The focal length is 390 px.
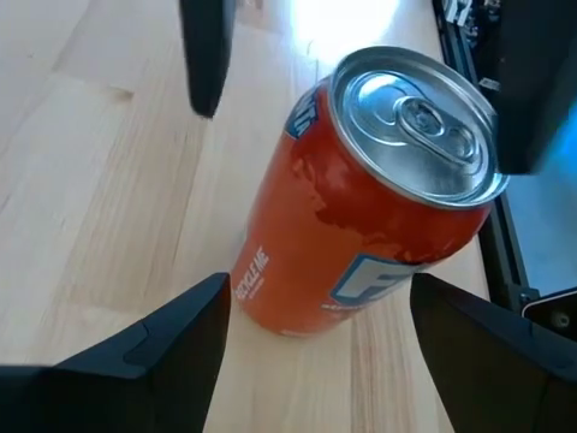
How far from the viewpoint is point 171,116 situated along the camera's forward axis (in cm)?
23.5

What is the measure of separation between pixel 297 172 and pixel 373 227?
2.5cm

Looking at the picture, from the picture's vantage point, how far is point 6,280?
0.544 ft

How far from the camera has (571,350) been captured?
63 millimetres

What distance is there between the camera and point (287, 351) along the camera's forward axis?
0.615ft

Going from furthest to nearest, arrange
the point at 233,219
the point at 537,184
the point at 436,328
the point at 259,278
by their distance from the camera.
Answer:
1. the point at 537,184
2. the point at 233,219
3. the point at 259,278
4. the point at 436,328

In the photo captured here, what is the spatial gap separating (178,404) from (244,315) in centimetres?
12.2

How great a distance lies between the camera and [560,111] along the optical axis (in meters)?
0.091

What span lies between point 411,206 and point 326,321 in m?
0.078

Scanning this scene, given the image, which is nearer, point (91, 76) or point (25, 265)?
point (25, 265)

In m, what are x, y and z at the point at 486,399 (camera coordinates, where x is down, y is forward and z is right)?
(0.035, 0.073, 0.037)

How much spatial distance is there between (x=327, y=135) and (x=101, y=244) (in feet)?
0.451

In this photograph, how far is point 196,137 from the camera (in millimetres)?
232

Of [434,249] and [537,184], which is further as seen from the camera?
[537,184]

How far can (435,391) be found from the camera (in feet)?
0.657

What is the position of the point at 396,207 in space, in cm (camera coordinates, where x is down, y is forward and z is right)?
(-0.2, 9.7, 2.7)

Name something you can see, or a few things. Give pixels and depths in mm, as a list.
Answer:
- can [370,194]: 97 mm

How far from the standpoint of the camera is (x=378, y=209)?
0.322 feet
